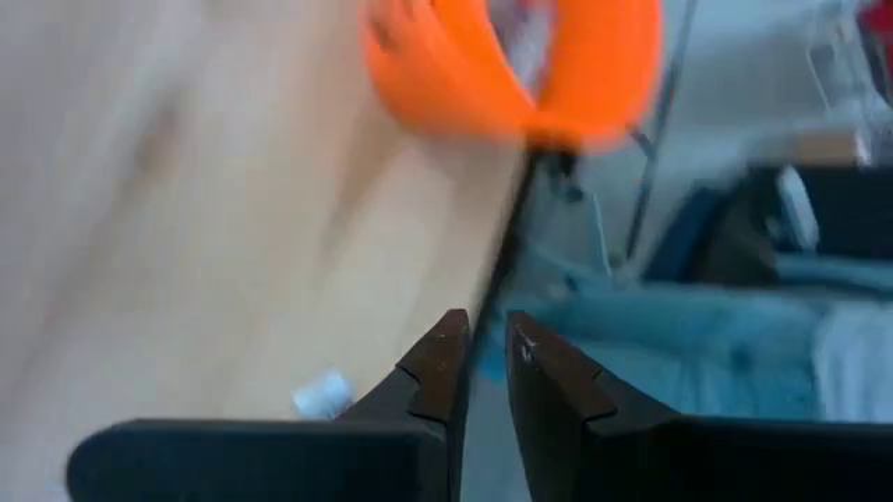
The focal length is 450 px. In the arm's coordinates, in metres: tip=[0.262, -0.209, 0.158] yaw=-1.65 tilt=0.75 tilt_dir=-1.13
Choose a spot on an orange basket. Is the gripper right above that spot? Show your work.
Orange basket: at (448, 84)
Going straight down, the gripper lands at: (269, 291)
Gap right in the picture ≈ 0.058 m
Gap up in the picture ≈ 0.100 m
Picture right, in the arm's axes = (cos(yaw), sin(yaw)) = (cos(-1.65), sin(-1.65)) = (-0.079, -0.997)
Picture up, in the arm's axes = (-sin(yaw), cos(yaw)) = (0.997, -0.079)
Move = gap right * picture right + gap up * picture up = 0.058 * (-0.079, -0.997) + 0.100 * (0.997, -0.079) = (0.095, -0.066) m
Target = tip + move = (0.262, -0.209) + (0.095, -0.066) = (0.357, -0.275) m
Distance to move = sqrt(0.095^2 + (-0.066)^2) = 0.116 m
Lined up (within 0.02 m)? 0.116 >= 0.02, so no
